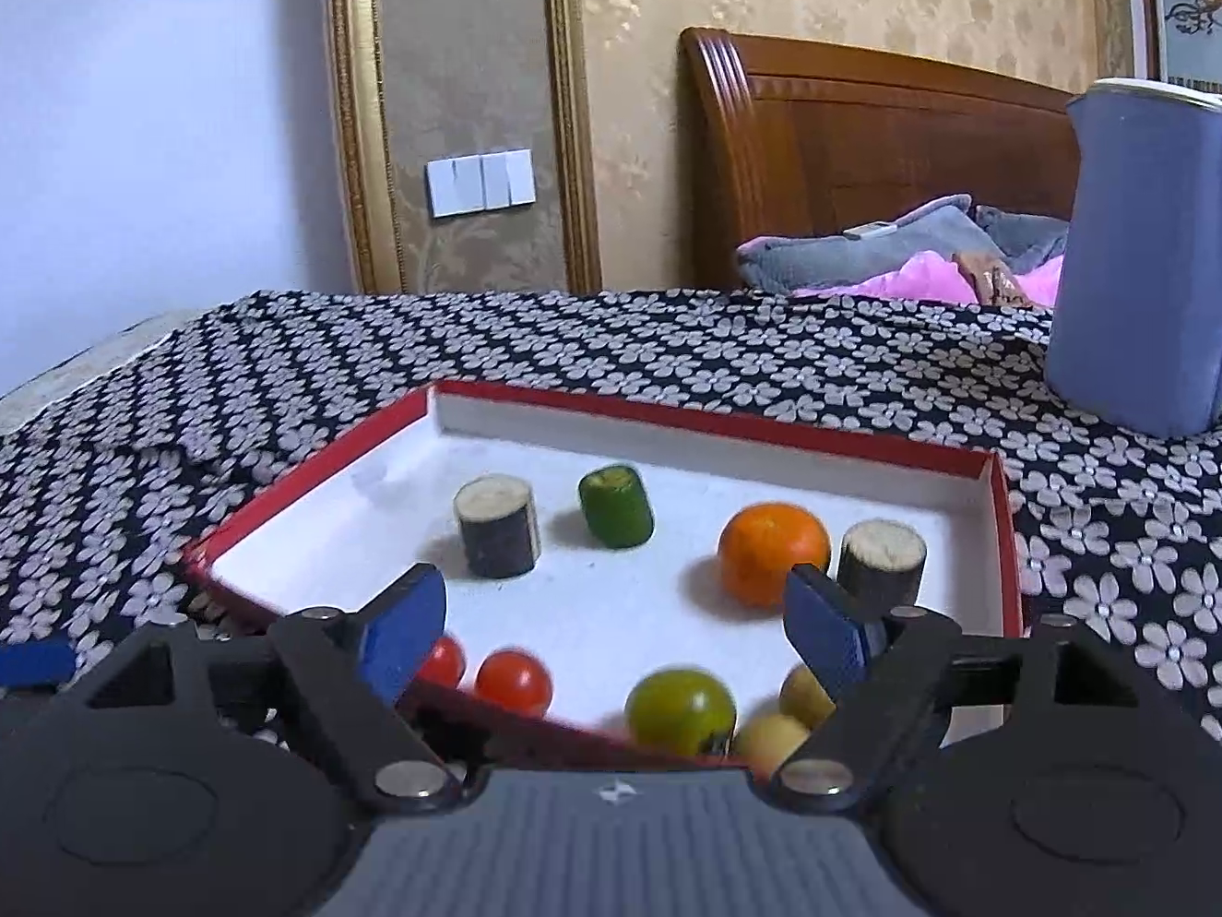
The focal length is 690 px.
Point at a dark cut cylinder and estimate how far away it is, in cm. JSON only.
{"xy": [498, 528], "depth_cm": 27.5}
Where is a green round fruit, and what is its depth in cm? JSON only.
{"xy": [682, 710], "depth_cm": 18.5}
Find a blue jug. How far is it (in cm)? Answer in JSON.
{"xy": [1176, 258], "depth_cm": 32.1}
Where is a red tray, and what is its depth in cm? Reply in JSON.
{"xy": [715, 424], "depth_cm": 33.9}
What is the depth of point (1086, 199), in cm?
37.6
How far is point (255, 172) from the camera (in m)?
0.936
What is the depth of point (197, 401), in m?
0.511
